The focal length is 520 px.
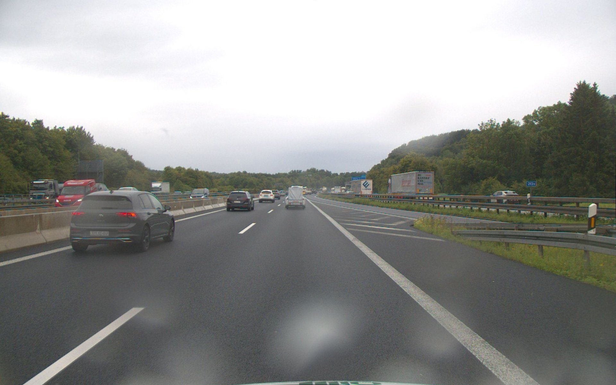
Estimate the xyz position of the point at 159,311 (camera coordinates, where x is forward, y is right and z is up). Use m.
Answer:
(6.57, -1.94, -1.48)

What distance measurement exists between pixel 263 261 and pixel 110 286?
11.9ft

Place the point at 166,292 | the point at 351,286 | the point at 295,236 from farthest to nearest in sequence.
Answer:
the point at 295,236
the point at 351,286
the point at 166,292

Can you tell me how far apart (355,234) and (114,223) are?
374 inches

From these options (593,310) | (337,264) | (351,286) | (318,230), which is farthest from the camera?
(318,230)

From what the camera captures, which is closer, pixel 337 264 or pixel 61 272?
pixel 61 272

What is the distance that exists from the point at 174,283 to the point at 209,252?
4.20 metres

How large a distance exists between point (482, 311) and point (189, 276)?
16.6ft

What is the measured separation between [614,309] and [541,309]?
988 millimetres

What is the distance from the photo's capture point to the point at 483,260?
11.6 meters

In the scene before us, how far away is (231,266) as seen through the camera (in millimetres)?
10473

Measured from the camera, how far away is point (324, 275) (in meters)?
9.46

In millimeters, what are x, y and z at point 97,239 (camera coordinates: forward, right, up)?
(11024, -4590, -1014)

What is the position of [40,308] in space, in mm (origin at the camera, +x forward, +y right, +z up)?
(6721, -3530, -1470)

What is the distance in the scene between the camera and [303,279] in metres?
9.01

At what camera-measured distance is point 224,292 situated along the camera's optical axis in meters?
7.86

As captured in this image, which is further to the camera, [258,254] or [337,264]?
[258,254]

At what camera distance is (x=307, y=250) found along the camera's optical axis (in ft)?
44.1

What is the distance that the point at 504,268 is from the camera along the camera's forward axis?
10623 millimetres

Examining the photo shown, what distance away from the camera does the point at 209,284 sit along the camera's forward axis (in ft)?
28.3

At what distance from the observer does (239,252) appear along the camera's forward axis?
12857mm

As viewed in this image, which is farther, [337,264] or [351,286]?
[337,264]

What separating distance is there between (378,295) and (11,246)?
942 centimetres
